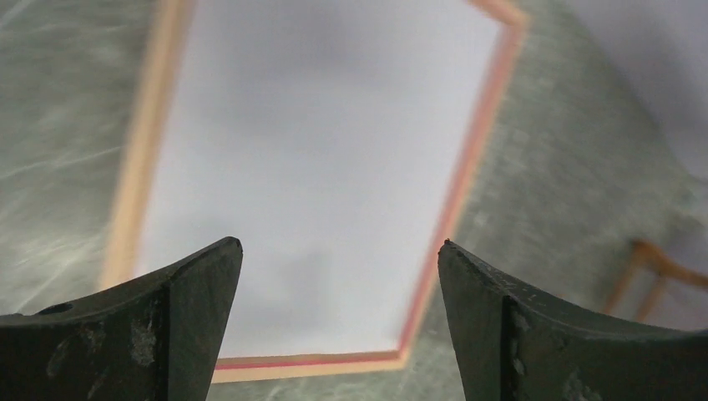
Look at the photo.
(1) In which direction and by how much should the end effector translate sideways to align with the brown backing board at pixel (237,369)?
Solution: 0.11 m left.
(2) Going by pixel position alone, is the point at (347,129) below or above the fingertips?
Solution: Above.
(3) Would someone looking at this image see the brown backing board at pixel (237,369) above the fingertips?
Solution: No.
